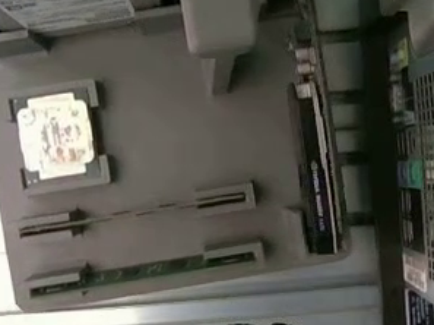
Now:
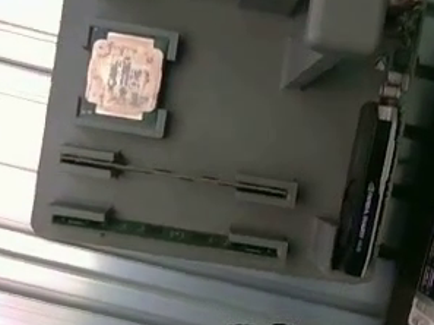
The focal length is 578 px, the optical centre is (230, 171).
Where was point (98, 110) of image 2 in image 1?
[42, 176]
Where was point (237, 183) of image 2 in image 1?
[197, 201]
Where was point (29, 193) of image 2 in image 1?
[6, 275]
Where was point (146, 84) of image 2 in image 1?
[79, 136]
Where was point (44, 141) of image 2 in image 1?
[3, 221]
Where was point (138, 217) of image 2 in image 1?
[113, 265]
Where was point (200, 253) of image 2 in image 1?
[183, 279]
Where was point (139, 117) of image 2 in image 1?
[83, 170]
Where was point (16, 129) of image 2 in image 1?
out of view
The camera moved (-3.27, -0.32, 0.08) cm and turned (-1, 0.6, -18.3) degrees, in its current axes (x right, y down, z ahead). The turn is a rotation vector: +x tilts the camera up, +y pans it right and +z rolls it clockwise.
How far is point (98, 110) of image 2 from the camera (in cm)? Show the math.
Same point in image 1: (42, 176)
Lens distortion: small
With the camera's turn undone = (42, 176) rotated by (1, -0.6, 18.3) degrees = (45, 106)
Shift in x = 45 - 98 = -53 px
Pixels from centre = 45 - 230 = -185 px
Depth = (focal length · move right - pixels from centre · move ahead) / shift = (578 · (-3.27) - (-185) · 0.08) / (-53) = (-1890.06 - (-14.8)) / (-53) = -1875.26 / (-53) = 35.4 cm
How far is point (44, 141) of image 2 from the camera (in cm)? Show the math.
Same point in image 1: (3, 221)
Lens distortion: small
With the camera's turn undone = (3, 221) rotated by (1, -0.6, 18.3) degrees = (-7, 136)
Shift in x = -7 - 44 = -51 px
Pixels from centre = -7 - 230 = -237 px
Depth = (focal length · move right - pixels from centre · move ahead) / shift = (578 · (-3.27) - (-237) · 0.08) / (-51) = (-1890.06 - (-18.96)) / (-51) = -1871.1 / (-51) = 36.7 cm
